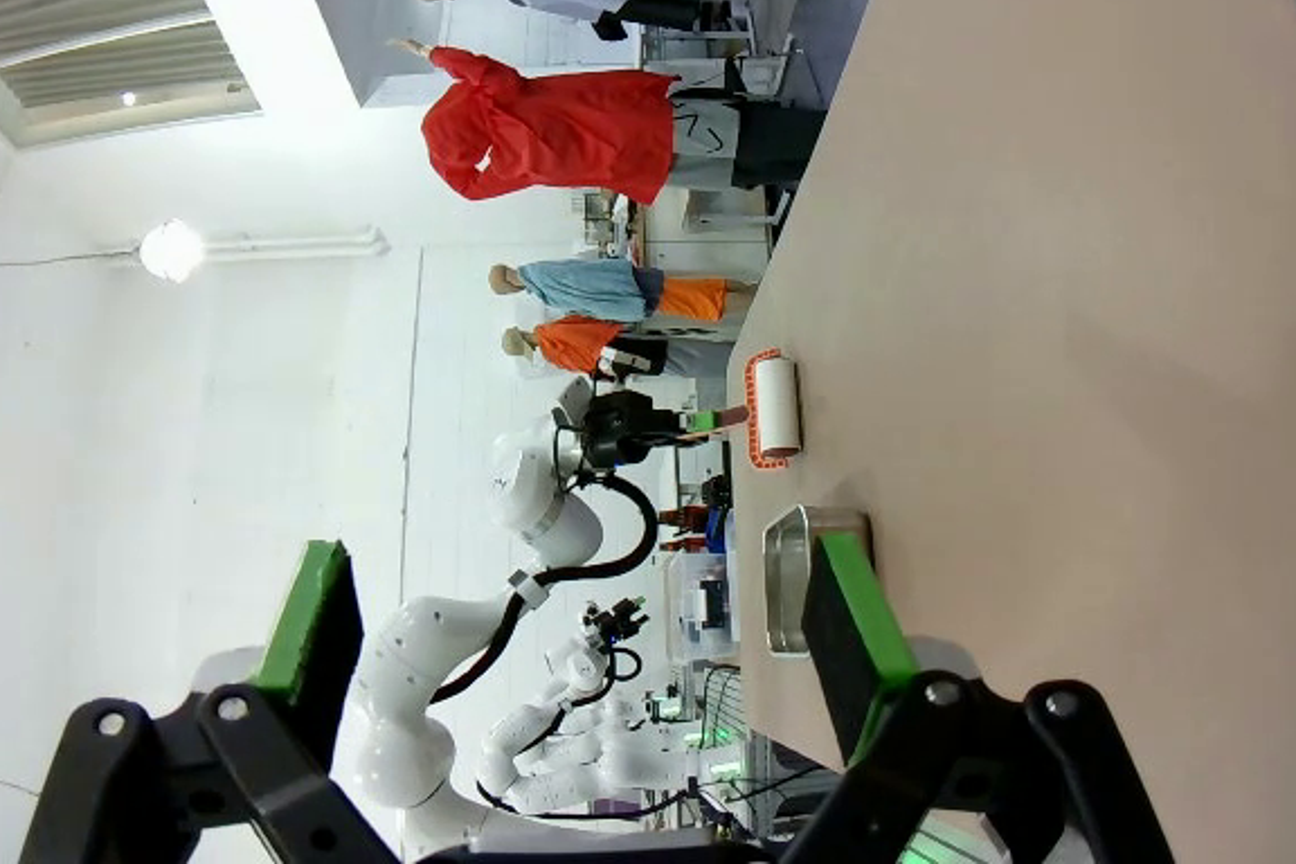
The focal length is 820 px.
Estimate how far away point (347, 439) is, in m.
4.884
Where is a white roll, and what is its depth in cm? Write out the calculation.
Pixel: (779, 408)
Edges: (775, 358), (779, 457)
Apparent span = sqrt((779 - 775)^2 + (457 - 358)^2) = 99 px
Real span ≈ 10.7 cm
Depth = focal length * real span / apparent span = 820 * 10.7 / 99 = 88.6 cm
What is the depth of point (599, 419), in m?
1.013
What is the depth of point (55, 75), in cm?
416.7
